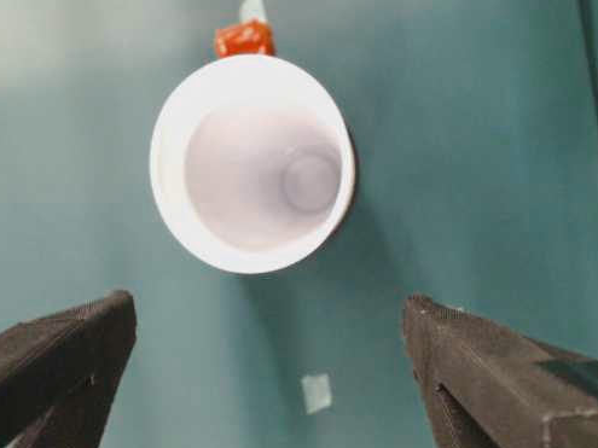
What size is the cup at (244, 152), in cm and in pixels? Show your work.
True span ~ 7.6 cm
Endpoints: (202, 68), (298, 259)
Span in the image = sqrt((298 - 202)**2 + (259 - 68)**2) = 214 px
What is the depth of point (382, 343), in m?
0.357
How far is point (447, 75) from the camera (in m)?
0.352
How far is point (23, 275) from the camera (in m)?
0.367
